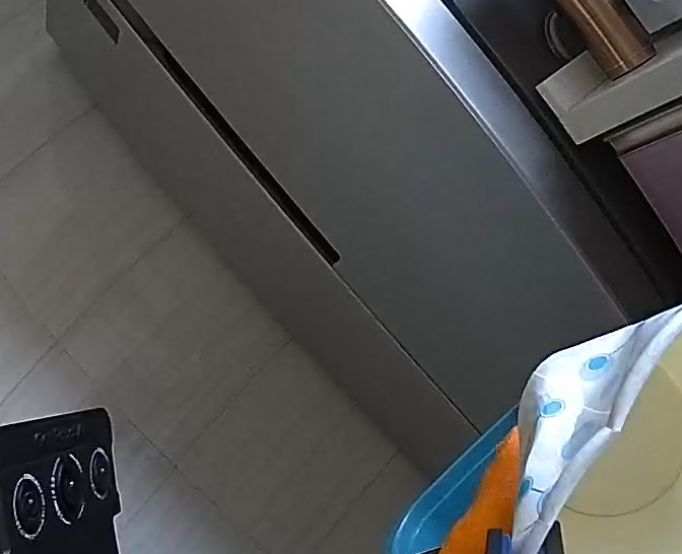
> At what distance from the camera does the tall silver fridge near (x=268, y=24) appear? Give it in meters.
roughly 0.793 m
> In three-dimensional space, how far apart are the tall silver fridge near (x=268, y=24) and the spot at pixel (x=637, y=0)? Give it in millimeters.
roughly 479 mm
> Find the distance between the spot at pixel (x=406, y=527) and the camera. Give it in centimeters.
roughly 45.0 cm
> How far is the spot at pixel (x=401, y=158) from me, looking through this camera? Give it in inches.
roughly 30.7 in
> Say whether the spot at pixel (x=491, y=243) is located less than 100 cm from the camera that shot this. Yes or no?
yes
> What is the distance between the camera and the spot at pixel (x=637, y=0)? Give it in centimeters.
roughly 69.5 cm
